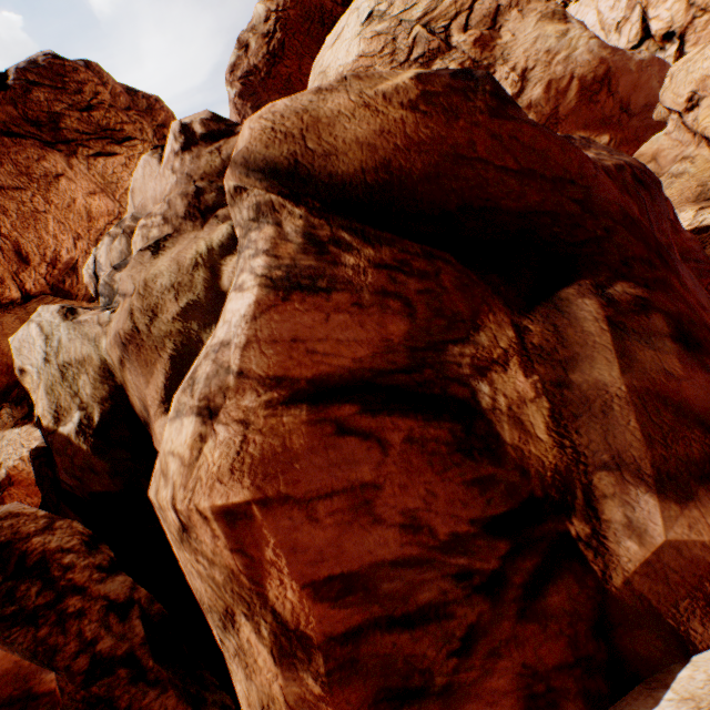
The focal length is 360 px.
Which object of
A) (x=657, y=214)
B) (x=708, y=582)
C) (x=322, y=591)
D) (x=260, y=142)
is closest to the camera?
(x=322, y=591)

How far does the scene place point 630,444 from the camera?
400 cm

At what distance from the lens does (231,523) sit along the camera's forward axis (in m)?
3.04

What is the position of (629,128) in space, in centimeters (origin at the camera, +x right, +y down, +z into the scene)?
(1908, -1577, 2467)

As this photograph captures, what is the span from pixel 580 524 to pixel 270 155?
245 inches

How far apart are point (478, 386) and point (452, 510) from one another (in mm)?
1586

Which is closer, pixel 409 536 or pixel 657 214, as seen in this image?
pixel 409 536

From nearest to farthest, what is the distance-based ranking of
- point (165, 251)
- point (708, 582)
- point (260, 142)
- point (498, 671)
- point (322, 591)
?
point (322, 591) < point (498, 671) < point (708, 582) < point (260, 142) < point (165, 251)

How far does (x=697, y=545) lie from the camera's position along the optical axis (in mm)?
3734

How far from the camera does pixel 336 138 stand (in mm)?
5012

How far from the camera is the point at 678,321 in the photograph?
4.97m

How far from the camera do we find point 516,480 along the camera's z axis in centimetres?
434

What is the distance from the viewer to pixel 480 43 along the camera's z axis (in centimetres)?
2608

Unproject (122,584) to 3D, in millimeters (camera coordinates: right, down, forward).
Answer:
(-4258, 4197, 6504)

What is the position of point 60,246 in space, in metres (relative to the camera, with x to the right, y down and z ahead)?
(-17.64, -6.48, 21.27)

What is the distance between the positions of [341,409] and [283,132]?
13.5 feet

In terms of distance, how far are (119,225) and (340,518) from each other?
11824 millimetres

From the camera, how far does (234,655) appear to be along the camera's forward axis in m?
3.37

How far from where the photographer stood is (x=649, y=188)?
8391 millimetres

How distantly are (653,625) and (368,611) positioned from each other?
3.20m

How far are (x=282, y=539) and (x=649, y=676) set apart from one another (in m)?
4.19

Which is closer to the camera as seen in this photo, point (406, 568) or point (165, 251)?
point (406, 568)

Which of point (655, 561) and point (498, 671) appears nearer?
point (498, 671)
